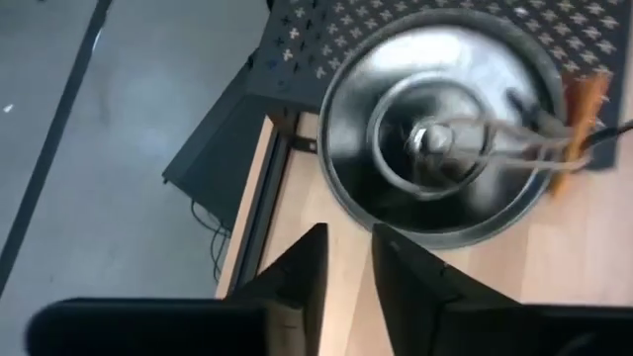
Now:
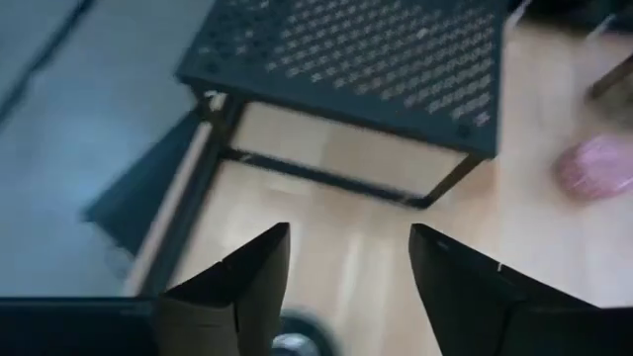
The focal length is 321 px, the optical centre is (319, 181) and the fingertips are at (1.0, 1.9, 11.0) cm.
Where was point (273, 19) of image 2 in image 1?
[317, 10]
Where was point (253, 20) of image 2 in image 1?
[297, 15]
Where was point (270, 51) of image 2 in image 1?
[318, 54]
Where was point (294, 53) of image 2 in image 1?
[342, 53]
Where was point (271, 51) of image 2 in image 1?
[319, 54]
